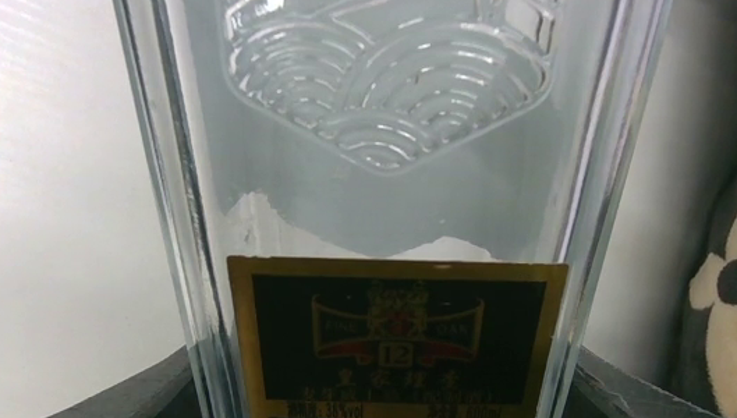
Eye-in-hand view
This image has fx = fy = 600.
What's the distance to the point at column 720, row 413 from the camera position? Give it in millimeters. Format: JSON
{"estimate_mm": 347}
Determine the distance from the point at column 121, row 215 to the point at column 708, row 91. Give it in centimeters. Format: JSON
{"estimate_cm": 40.3}
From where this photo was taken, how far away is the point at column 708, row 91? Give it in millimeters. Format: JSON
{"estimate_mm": 436}
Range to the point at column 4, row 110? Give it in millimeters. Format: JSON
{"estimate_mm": 258}
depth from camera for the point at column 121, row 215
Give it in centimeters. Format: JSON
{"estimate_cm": 28.6}
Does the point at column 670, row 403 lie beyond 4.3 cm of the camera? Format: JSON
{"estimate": true}
